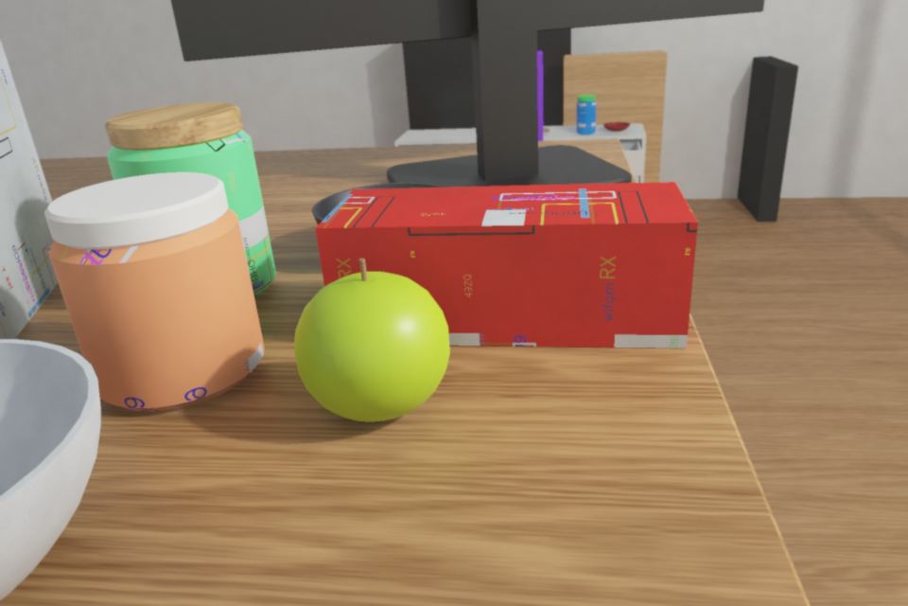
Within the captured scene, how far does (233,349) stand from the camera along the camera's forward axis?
348 millimetres

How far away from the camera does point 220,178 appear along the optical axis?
41.7cm

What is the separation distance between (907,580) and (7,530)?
4.422ft

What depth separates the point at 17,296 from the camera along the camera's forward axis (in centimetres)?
44.2

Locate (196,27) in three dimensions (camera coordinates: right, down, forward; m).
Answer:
(-0.216, -0.231, 0.574)

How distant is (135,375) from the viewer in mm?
328

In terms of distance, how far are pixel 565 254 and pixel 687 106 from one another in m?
2.858

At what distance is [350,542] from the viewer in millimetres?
254

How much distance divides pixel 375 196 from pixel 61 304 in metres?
0.245

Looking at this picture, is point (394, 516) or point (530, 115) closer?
point (394, 516)

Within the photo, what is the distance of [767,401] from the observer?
162.5cm

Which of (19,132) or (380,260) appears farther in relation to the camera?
(19,132)

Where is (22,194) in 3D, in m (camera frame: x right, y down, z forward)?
(-0.299, -0.075, 0.474)

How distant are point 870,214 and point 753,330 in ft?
4.059

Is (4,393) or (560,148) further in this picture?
(560,148)

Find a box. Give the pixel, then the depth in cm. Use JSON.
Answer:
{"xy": [530, 259], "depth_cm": 35.7}

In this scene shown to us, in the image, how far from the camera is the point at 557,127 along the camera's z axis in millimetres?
2403

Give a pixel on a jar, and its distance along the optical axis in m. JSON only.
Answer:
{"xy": [156, 288], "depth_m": 0.313}

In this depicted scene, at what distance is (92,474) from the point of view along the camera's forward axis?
0.300 m
